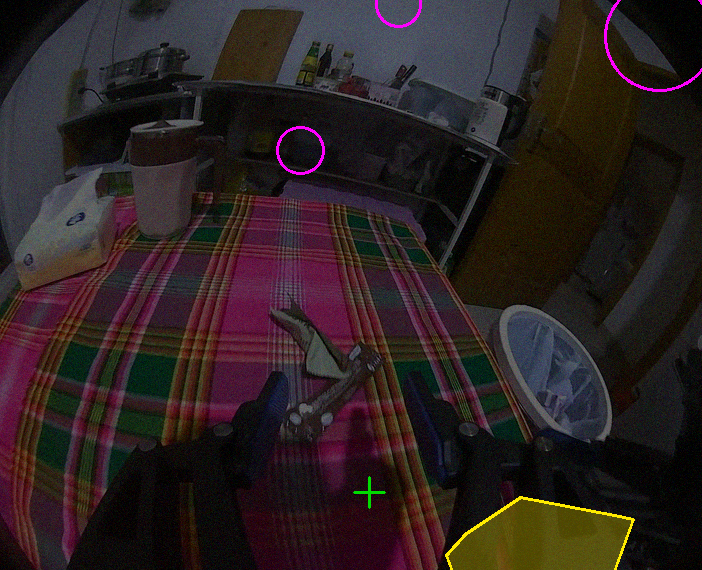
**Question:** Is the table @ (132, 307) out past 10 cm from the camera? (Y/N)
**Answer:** Y

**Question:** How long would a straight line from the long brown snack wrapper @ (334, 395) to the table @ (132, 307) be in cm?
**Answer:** 19.2 cm

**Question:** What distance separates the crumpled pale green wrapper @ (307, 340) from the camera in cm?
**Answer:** 19.4 cm

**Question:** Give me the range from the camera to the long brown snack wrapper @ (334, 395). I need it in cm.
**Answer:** 17.5 cm

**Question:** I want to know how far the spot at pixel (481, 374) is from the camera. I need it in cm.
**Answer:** 23.4 cm

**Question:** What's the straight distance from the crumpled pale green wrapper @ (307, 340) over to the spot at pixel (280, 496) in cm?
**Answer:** 11.0 cm

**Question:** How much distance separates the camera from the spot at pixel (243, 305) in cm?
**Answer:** 22.3 cm

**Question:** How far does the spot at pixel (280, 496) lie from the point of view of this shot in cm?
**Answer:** 12.3 cm

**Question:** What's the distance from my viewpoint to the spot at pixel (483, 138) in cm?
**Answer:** 69.3 cm

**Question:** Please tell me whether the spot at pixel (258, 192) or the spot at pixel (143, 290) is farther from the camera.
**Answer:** the spot at pixel (258, 192)

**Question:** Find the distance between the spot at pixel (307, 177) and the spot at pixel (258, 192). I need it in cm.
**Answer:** 23.1 cm

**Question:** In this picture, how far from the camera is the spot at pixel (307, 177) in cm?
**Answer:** 107.8 cm

